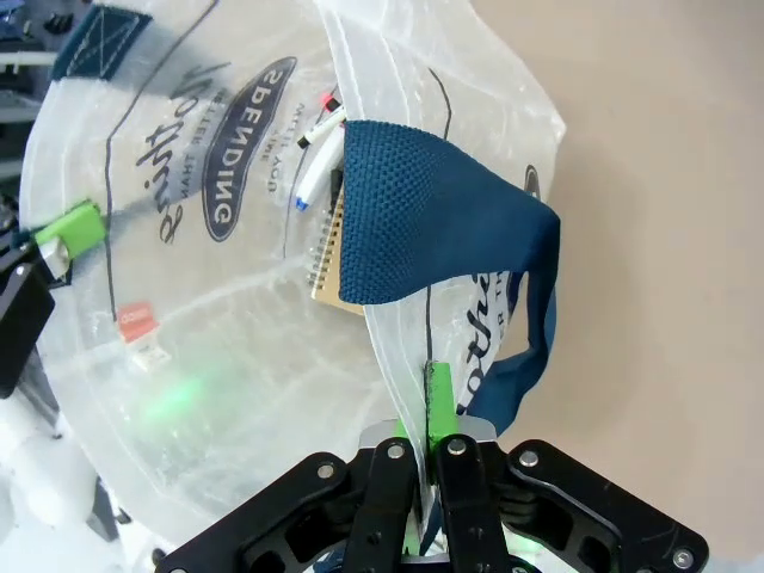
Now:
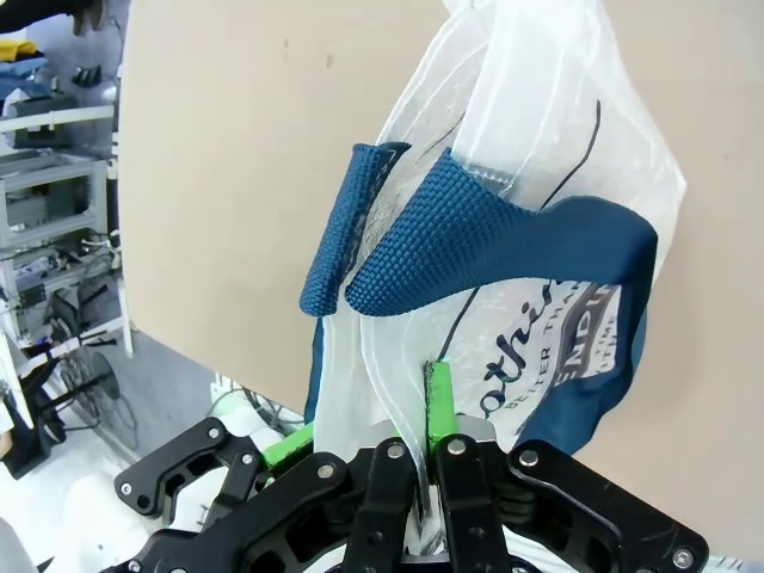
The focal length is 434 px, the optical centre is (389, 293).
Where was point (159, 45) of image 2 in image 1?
out of view
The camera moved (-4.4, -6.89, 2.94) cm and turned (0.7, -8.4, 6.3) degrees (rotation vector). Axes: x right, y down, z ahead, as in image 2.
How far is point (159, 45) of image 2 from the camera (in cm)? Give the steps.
Same point in image 1: out of view, so can't triangulate
Depth by eye: about 42.4 cm
